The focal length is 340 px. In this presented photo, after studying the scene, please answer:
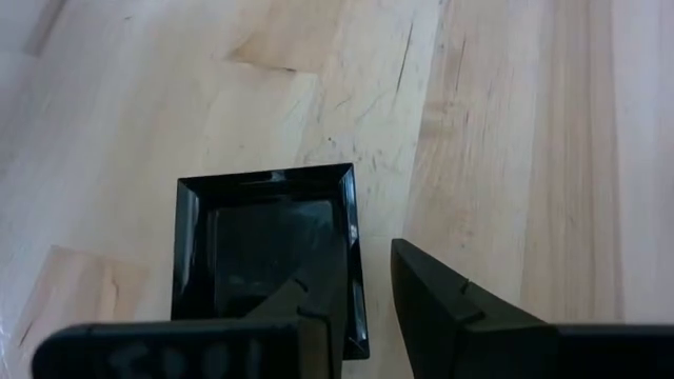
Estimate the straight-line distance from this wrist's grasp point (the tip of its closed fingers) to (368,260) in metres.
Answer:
0.028

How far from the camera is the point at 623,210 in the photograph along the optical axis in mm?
135

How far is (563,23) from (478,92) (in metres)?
0.055

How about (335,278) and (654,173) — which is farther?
(654,173)

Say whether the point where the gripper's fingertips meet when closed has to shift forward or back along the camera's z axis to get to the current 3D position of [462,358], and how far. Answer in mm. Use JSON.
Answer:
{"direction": "back", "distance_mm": 52}

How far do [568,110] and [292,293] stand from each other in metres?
0.146

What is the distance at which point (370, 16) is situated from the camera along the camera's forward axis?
166 mm

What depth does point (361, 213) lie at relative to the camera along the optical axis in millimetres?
142

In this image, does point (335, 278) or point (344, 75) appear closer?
point (335, 278)

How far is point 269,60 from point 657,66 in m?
0.175

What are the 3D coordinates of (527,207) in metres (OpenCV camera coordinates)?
(0.076, 0.006, 0.138)

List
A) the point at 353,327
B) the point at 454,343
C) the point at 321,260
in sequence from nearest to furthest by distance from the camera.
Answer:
the point at 454,343 → the point at 321,260 → the point at 353,327

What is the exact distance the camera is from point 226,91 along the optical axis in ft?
0.523

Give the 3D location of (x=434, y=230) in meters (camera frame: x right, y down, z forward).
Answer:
(0.038, 0.015, 0.138)

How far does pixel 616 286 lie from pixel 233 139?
0.167m

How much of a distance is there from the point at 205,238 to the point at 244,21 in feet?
0.360

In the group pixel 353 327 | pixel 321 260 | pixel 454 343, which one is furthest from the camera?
pixel 353 327

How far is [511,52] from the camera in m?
0.156

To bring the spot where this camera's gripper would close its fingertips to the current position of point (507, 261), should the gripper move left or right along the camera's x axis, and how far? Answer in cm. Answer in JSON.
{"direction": "right", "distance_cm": 5.6}

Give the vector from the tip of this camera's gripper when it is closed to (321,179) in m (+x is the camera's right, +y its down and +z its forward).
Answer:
(-0.017, -0.024, 0.019)

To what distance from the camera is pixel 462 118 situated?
150 mm

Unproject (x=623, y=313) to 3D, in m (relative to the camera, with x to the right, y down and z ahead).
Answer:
(0.106, 0.045, 0.126)

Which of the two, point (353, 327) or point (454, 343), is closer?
point (454, 343)

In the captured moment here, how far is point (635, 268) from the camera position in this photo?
0.426 feet

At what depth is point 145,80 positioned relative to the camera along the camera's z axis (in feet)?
0.534

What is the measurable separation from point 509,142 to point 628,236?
0.058 metres

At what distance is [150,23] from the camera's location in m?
0.171
